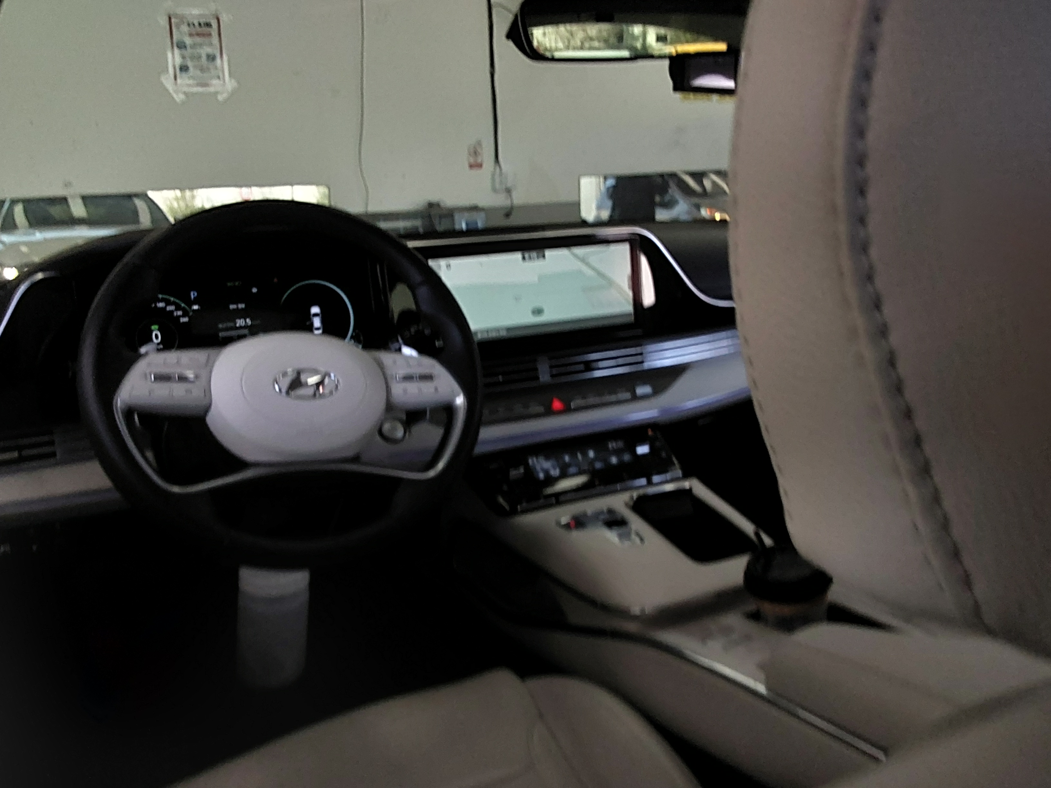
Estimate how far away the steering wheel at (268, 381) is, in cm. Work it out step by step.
Edges: (78, 383), (481, 383)
Real size ~ 39.8 cm
Apparent size = 481 - 78 = 403 px
Focal length ~ 850 px
Distance = focal length * real size / apparent size = 850 * 39.8 / 403 = 83.9 cm
